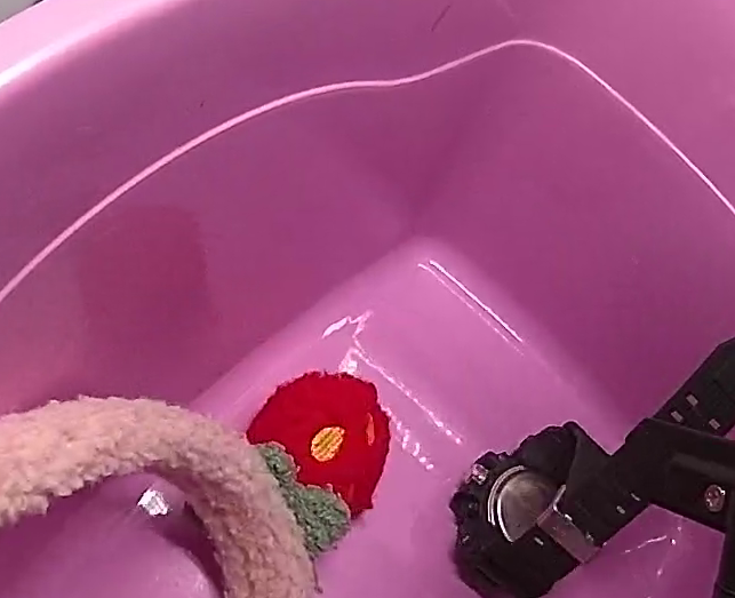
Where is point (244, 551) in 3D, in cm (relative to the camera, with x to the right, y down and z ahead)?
(-3.7, 7.6, 20.0)

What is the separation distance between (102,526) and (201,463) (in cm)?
7.7

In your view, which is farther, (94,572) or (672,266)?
(672,266)

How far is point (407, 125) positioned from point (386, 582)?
0.162 m

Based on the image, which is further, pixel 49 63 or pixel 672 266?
pixel 672 266

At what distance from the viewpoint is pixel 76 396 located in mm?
159

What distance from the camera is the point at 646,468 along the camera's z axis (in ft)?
0.653

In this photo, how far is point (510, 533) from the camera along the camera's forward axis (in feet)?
0.762

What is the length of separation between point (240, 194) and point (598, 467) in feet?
0.454

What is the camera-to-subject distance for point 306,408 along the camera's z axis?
224 mm

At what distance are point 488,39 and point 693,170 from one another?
0.270 ft

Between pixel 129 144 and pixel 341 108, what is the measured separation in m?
0.070

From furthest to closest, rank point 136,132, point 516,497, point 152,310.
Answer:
point 516,497, point 152,310, point 136,132

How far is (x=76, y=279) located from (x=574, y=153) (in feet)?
0.611

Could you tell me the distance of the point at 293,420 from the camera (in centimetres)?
22.0

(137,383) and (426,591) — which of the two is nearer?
(137,383)

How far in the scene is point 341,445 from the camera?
0.224 m

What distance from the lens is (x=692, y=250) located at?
0.241 metres

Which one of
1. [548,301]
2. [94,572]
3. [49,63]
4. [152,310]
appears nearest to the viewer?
[49,63]

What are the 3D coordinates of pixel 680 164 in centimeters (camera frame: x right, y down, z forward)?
(10.8, -5.2, 22.6)

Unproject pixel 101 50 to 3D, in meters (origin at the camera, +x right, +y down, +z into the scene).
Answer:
(-0.037, -0.038, 0.093)

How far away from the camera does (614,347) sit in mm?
286

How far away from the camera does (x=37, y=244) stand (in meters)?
0.111
